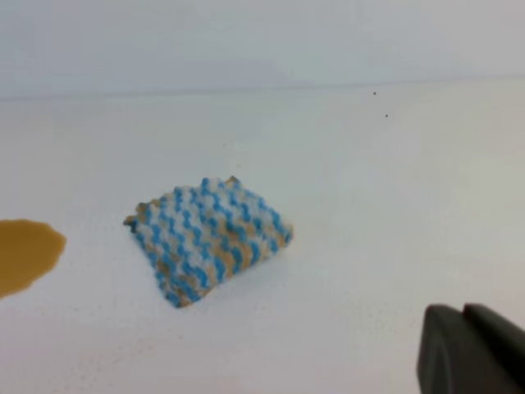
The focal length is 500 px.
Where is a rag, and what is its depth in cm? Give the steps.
Position in the image: (209, 238)
Opposite edges: (150, 263), (259, 197)
Apparent size = sqrt((259 - 150)**2 + (263 - 197)**2) = 127 px
Physical size ~ 9.4 cm
Distance = focal length * physical size / apparent size = 500 * 9.4 / 127 = 37.0 cm
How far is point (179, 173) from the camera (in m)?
0.427
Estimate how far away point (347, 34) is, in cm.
54.8
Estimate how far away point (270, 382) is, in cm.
27.7
